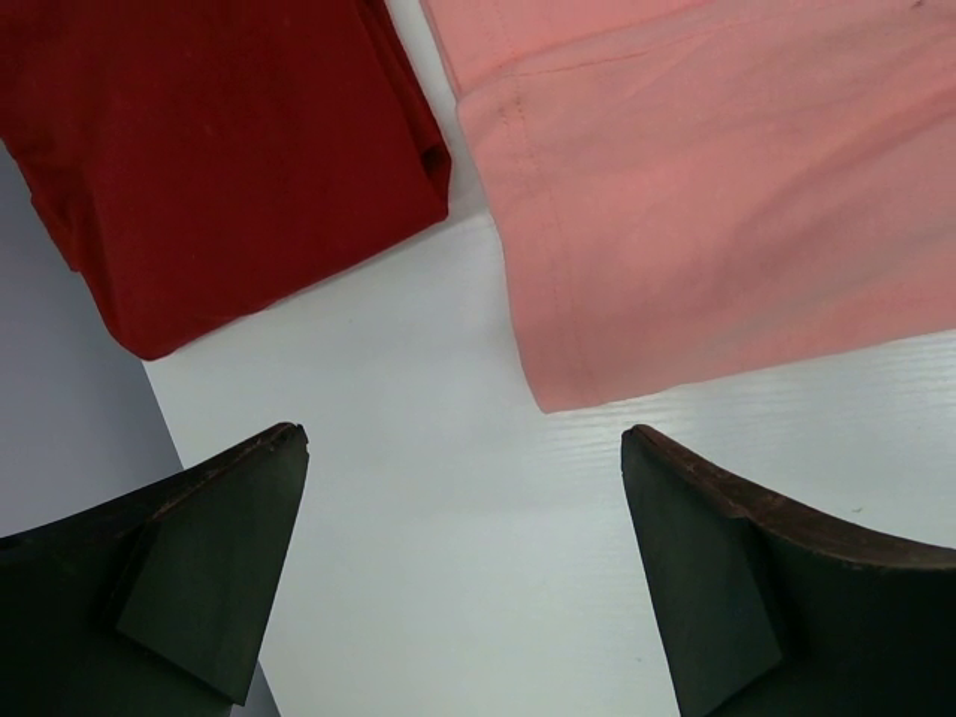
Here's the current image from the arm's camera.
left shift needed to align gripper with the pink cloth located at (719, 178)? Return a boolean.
False

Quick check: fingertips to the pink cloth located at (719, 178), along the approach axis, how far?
~9.9 centimeters.

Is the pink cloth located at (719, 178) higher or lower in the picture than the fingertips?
Higher.

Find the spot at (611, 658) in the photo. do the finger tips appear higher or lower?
Higher.

